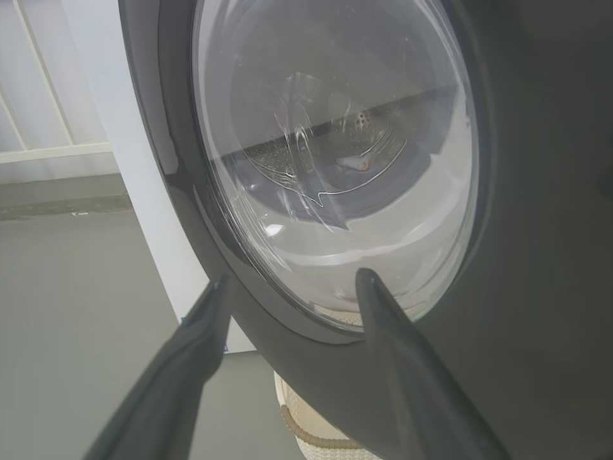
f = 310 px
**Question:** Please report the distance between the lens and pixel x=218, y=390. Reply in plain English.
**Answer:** The camera is 564 mm from pixel x=218, y=390.

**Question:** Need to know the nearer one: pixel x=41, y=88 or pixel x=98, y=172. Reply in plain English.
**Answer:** Pixel x=41, y=88, by the look of it.

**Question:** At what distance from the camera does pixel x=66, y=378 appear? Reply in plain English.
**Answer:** Depth: 598 mm.

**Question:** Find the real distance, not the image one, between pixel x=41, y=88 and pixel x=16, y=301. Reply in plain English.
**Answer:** Best guess: 672 mm.

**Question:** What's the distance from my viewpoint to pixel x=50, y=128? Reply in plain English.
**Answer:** Approximately 1029 mm.

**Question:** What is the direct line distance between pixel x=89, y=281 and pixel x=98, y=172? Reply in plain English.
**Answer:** Approximately 544 mm.

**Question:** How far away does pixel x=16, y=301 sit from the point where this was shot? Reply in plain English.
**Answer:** That's 798 mm.

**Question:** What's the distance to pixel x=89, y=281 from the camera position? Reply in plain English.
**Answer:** Somewhere near 856 mm.

